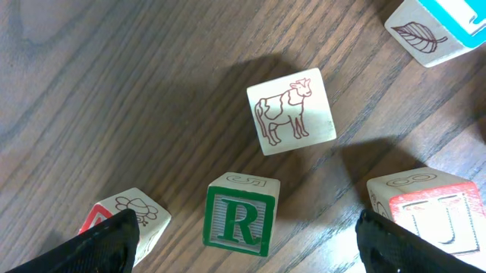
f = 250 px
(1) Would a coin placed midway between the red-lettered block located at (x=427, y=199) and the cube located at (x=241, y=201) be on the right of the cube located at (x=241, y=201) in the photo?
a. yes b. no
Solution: a
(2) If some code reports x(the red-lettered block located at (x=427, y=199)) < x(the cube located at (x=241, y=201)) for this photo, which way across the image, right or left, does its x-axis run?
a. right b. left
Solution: b
